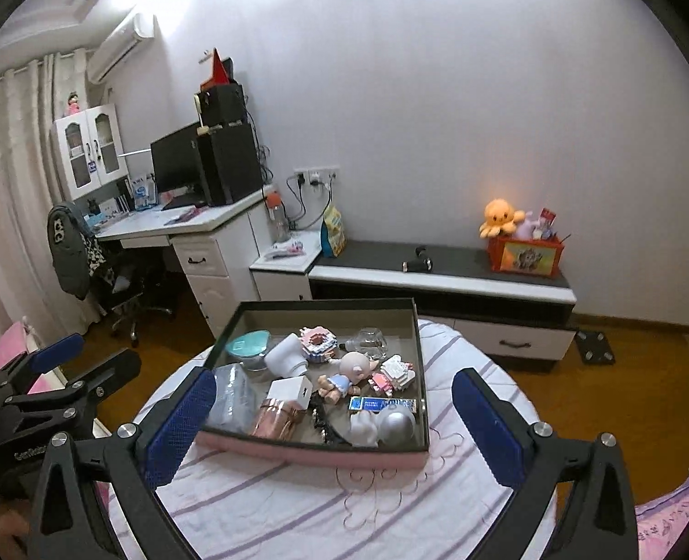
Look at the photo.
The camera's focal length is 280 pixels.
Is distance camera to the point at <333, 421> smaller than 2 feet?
yes

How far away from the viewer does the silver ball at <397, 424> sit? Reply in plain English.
The depth of the silver ball at <397, 424> is 0.8 feet.

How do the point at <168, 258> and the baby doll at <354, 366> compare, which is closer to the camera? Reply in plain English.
Of the point at <168, 258> and the baby doll at <354, 366>, the camera is closer to the baby doll at <354, 366>.

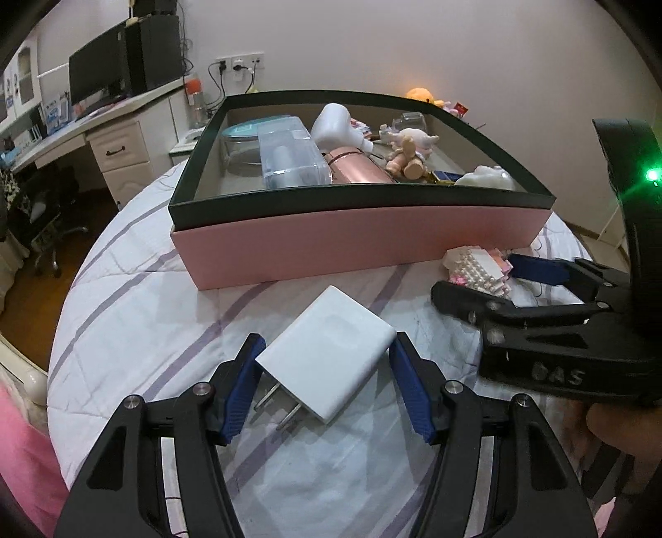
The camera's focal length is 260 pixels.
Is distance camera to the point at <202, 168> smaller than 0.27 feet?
no

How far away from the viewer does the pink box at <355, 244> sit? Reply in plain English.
The depth of the pink box at <355, 244> is 0.4 feet.

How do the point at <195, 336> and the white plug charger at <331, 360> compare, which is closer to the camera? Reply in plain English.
Of the point at <195, 336> and the white plug charger at <331, 360>, the camera is closer to the white plug charger at <331, 360>.

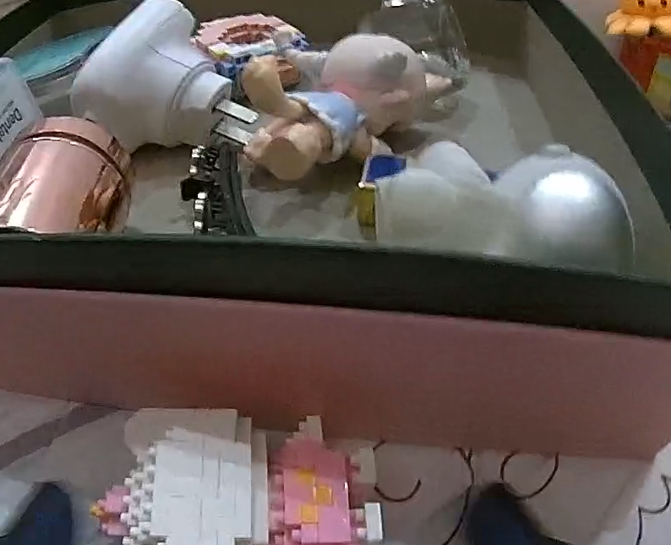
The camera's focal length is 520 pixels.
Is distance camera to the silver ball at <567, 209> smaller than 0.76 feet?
yes

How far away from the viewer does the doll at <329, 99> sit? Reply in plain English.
The depth of the doll at <329, 99> is 0.5 feet.

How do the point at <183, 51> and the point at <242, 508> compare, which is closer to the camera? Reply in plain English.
Of the point at <183, 51> and the point at <242, 508>, the camera is closer to the point at <242, 508>.

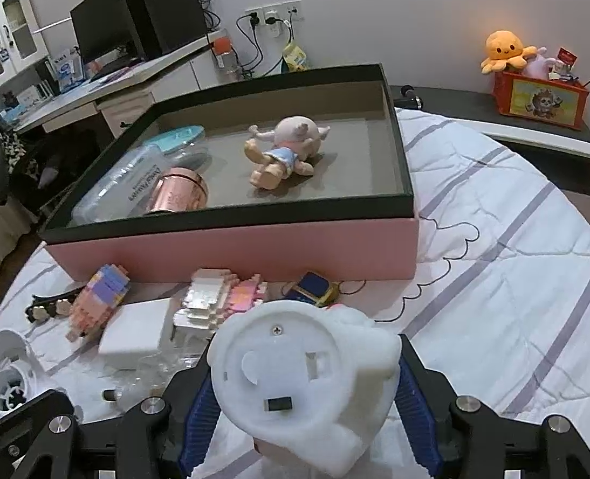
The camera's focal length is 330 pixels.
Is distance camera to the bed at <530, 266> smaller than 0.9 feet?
yes

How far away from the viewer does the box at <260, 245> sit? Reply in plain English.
The depth of the box at <260, 245> is 0.6 feet.

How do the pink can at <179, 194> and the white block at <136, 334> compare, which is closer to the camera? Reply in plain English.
Of the pink can at <179, 194> and the white block at <136, 334>, the camera is closer to the white block.

